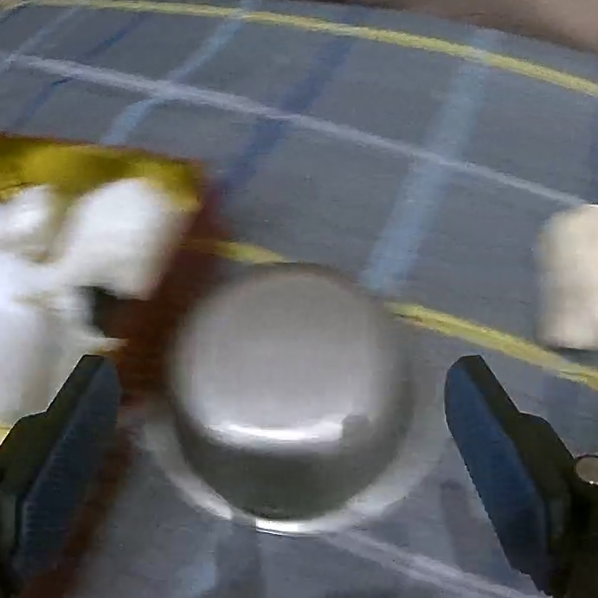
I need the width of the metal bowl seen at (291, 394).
I'd estimate 9.2 centimeters.
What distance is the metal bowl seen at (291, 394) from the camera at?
Somewhere near 19.0 centimeters.
